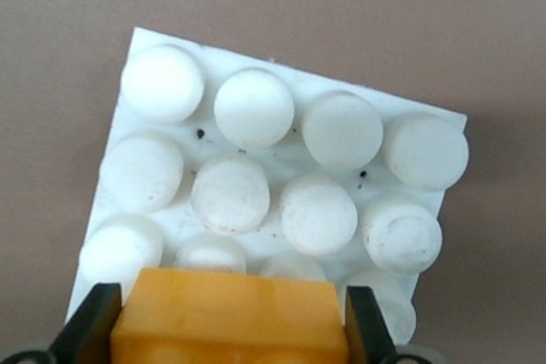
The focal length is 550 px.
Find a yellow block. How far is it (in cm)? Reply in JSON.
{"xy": [224, 354], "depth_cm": 13.3}
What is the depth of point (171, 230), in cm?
20.1
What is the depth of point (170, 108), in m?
0.184
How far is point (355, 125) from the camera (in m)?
0.190
